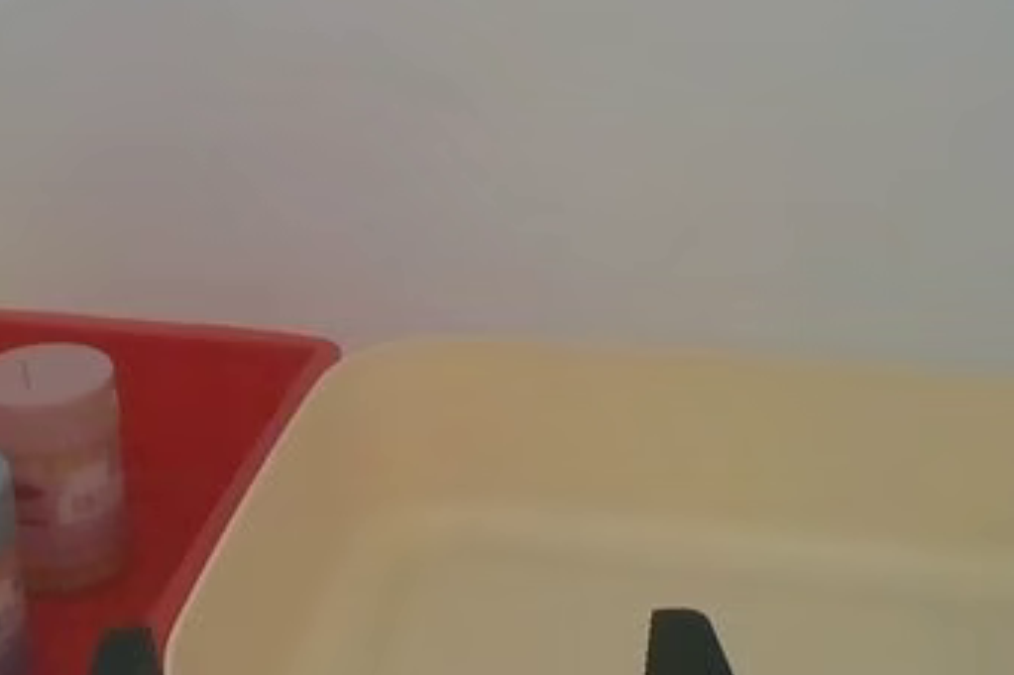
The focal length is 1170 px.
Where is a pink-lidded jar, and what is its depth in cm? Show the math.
Location: (46, 411)
Edges: (39, 347), (64, 590)
Size in the image = sqrt((64 - 39)**2 + (590 - 347)**2) = 244 px
True size ~ 8.5 cm
Depth = focal length * true size / size in the image = 1170 * 8.5 / 244 = 40.8 cm
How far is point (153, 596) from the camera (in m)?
0.415
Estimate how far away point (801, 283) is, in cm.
46.6
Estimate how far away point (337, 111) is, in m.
0.476
